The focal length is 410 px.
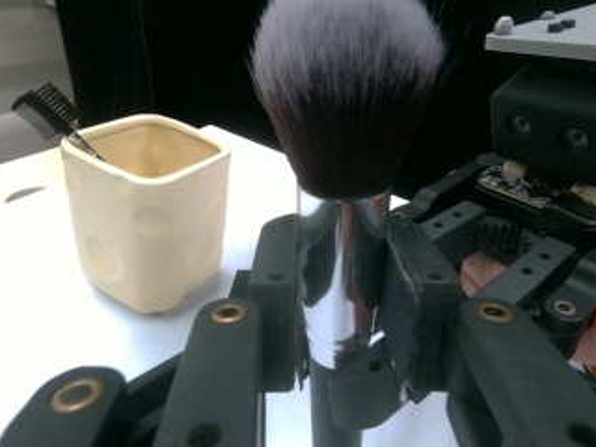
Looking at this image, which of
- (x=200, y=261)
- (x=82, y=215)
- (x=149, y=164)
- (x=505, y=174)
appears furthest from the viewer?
(x=149, y=164)

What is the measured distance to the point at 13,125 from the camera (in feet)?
5.140

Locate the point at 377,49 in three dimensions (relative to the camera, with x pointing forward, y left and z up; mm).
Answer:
(65, -13, 28)

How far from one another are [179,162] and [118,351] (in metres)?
0.136

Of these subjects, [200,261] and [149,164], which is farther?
[149,164]

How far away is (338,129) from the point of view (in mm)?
72

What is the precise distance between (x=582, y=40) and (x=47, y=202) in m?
0.395

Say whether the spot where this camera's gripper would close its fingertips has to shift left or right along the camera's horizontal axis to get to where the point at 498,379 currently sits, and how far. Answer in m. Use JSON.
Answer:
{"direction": "right", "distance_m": 0.017}

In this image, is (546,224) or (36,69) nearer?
(546,224)

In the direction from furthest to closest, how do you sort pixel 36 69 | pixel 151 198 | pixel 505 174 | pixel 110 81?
pixel 36 69 → pixel 110 81 → pixel 151 198 → pixel 505 174

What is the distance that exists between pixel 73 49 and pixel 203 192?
1.165m

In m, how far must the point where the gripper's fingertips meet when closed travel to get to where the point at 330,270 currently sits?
0.026

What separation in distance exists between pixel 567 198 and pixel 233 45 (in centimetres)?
106.2

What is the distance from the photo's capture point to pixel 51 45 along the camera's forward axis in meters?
1.455

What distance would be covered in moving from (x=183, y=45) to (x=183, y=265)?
110.0 centimetres

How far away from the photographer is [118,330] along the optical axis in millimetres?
264

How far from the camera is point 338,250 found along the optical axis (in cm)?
8.5

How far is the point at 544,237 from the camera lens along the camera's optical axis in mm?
143

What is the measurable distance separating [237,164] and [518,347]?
0.450 metres

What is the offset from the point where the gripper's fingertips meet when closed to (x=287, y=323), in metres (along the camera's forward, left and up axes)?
(-0.037, 0.012, -0.011)

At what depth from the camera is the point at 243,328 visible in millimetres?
67

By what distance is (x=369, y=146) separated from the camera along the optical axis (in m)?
0.074

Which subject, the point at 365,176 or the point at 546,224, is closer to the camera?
the point at 365,176

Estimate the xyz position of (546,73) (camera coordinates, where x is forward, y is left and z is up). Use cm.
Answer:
(14.2, -8.8, 5.3)

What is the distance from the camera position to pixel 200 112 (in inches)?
49.79

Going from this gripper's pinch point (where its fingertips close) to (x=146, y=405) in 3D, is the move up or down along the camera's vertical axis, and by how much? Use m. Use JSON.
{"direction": "down", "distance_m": 0.022}

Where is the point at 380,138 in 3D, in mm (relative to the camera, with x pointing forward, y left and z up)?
(74, -15, 15)
